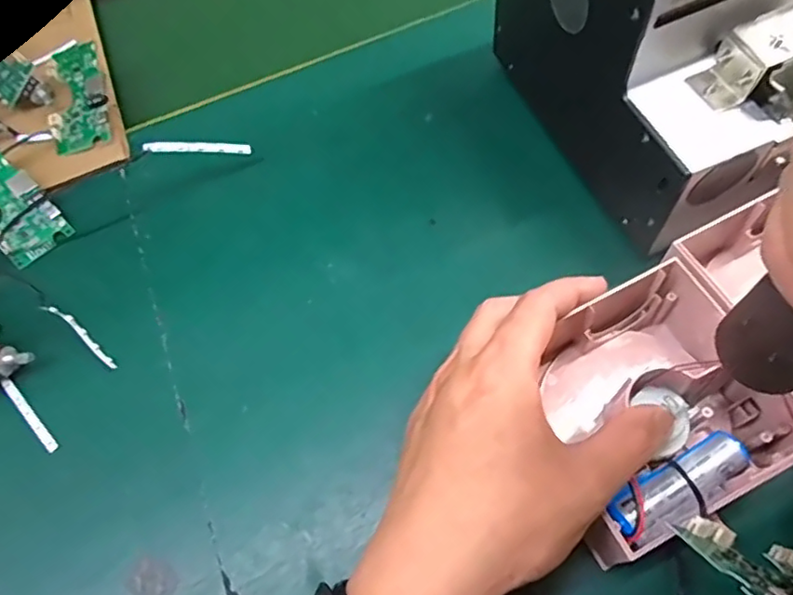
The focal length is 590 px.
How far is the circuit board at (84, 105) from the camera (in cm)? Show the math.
Endpoints: (70, 46), (83, 151)
True size ≈ 7.5 cm
Size in the image = sqrt((83 - 70)^2 + (151 - 46)^2) = 106 px
Depth = focal length * true size / size in the image = 590 * 7.5 / 106 = 41.7 cm
